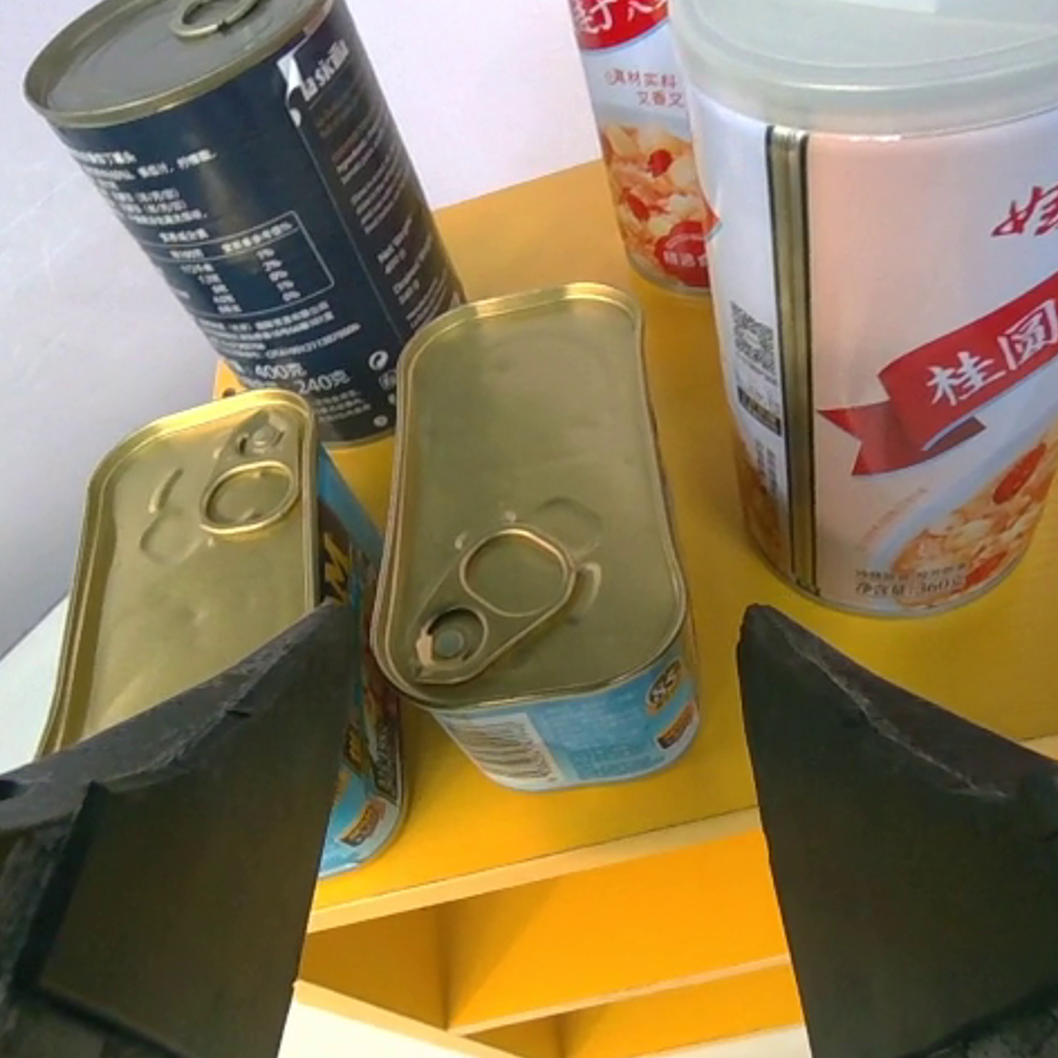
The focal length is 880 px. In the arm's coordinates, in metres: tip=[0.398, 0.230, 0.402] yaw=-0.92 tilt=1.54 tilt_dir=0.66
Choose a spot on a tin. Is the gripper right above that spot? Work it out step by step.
Tin: at (532, 610)
Spot straight below the gripper: (548, 627)
Gap right in the picture ~ -0.003 m
Gap up in the picture ~ 0.004 m
Picture right, in the arm's axes = (cos(yaw), sin(yaw)) = (cos(-0.92), sin(-0.92)) = (0.606, -0.796)
Picture up, in the arm's axes = (-sin(yaw), cos(yaw)) = (0.796, 0.606)
Move = gap right * picture right + gap up * picture up = -0.003 * (0.606, -0.796) + 0.004 * (0.796, 0.606) = (0.001, 0.005) m
Target = tip + move = (0.398, 0.230) + (0.001, 0.005) = (0.399, 0.235) m
Length of the move = sqrt(0.001**2 + 0.005**2) = 0.005 m
Lined up (within 0.02 m)? 0.005 < 0.02, so yes
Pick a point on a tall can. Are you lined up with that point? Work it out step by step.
Tall can: at (931, 158)
Spot straight below the gripper: (548, 627)
Gap right in the picture ~ 0.062 m
Gap up in the picture ~ 0.019 m
Picture right, in the arm's axes = (cos(yaw), sin(yaw)) = (cos(-0.92), sin(-0.92)) = (0.606, -0.796)
Picture up, in the arm's axes = (-sin(yaw), cos(yaw)) = (0.796, 0.606)
Move = gap right * picture right + gap up * picture up = 0.062 * (0.606, -0.796) + 0.019 * (0.796, 0.606) = (0.053, -0.038) m
Target = tip + move = (0.398, 0.230) + (0.053, -0.038) = (0.451, 0.192) m
Length of the move = sqrt(0.053**2 + (-0.038)**2) = 0.065 m
Lined up (within 0.02 m)? 0.065 >= 0.02, so no
